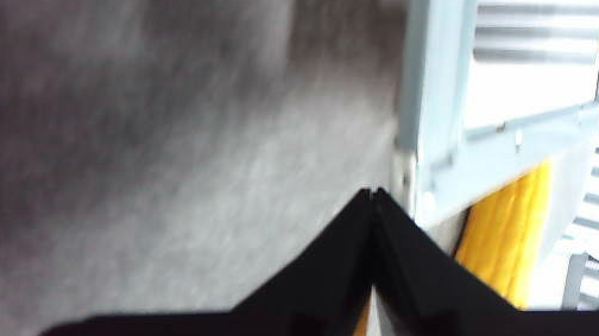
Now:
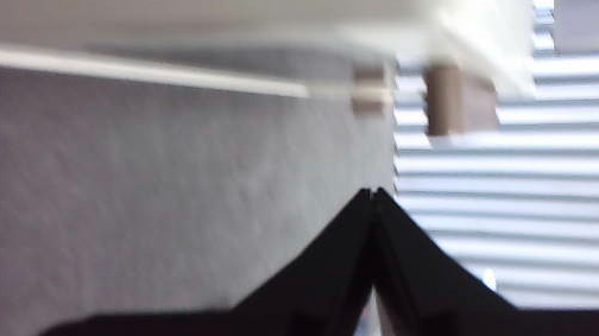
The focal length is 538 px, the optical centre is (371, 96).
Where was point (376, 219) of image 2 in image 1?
on the gripper
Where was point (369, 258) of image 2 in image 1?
on the gripper
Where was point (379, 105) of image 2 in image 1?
out of view
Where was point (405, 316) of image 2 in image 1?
on the gripper
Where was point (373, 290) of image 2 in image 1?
on the gripper
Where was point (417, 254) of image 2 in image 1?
on the gripper
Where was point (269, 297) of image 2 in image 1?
on the gripper
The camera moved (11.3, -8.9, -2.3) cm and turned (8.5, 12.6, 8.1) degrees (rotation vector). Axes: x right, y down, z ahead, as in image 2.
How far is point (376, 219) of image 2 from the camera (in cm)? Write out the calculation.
In image 1: it moves with the camera, so can't triangulate
Depth ~ 11.2 cm
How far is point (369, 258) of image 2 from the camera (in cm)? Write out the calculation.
In image 1: it moves with the camera, so can't triangulate
Depth ~ 11.0 cm
